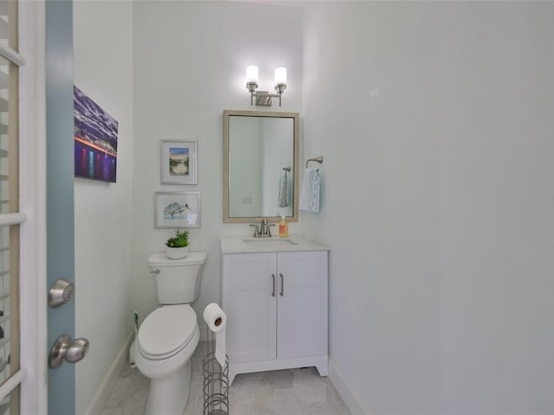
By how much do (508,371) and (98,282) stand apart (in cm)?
179

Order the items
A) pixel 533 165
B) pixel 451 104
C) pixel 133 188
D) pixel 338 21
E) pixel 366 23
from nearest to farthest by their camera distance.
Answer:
1. pixel 533 165
2. pixel 451 104
3. pixel 366 23
4. pixel 338 21
5. pixel 133 188

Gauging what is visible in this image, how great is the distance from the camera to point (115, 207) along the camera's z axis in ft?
5.66

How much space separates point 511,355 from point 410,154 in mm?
697

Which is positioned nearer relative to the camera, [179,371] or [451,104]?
[451,104]

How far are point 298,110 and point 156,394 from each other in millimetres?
2255

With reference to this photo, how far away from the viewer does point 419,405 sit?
98 cm

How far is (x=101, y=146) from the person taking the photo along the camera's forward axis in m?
1.47

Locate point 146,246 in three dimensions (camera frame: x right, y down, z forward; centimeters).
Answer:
(-106, 32, 212)

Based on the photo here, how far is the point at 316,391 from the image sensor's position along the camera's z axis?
1612 mm

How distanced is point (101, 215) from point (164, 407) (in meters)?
1.11

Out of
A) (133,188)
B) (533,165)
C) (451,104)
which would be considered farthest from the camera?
(133,188)

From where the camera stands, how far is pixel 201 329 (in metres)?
2.19

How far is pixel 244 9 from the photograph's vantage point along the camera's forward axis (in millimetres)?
2230

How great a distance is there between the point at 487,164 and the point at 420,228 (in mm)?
316

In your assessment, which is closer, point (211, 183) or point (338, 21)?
point (338, 21)

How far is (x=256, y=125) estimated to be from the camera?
224 cm

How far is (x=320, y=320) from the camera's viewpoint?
1738 mm

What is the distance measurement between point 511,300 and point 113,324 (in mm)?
2008

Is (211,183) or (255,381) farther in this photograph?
(211,183)

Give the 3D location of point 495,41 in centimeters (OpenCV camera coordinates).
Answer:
(60, -45, 71)

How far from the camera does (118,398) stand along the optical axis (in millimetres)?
1536

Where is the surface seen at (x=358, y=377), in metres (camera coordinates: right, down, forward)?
(0.43, 0.91, 1.38)
